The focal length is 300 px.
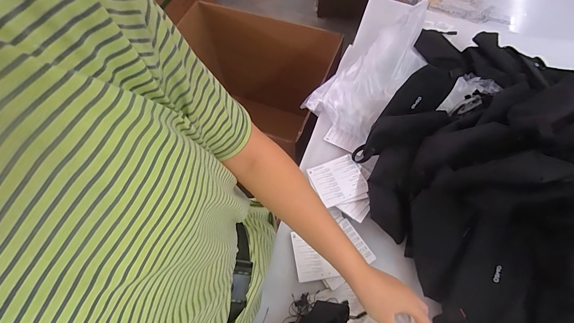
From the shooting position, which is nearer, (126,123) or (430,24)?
(126,123)

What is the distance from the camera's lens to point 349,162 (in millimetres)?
612

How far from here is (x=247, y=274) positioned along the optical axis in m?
0.40

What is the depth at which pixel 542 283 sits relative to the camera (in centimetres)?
43.0

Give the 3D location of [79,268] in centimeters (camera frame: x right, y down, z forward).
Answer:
(-12.6, 6.5, 18.0)

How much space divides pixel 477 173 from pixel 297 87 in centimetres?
97.4

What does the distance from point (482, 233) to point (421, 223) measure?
0.302 feet

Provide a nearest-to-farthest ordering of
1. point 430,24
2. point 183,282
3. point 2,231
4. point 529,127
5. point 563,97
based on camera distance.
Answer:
point 2,231 < point 183,282 < point 529,127 < point 563,97 < point 430,24

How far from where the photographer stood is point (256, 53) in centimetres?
130.0

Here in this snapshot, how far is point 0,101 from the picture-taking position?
14.5 centimetres

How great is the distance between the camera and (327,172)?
607mm

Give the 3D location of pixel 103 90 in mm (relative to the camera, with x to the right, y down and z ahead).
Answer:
(-110, -42, 178)

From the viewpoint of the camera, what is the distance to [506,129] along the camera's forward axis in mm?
483

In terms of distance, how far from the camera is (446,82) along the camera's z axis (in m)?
0.58

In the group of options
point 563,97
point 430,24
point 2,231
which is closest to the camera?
point 2,231

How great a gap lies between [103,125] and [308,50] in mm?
1111

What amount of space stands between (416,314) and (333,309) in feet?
0.39

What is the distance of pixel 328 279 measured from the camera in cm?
52.8

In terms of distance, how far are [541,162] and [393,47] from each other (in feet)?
1.40

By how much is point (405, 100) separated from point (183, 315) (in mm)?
534

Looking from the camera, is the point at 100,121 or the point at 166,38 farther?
the point at 166,38

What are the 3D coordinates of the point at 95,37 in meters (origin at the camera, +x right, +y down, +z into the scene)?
(-0.114, -0.074, 0.176)

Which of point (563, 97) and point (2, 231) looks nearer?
point (2, 231)
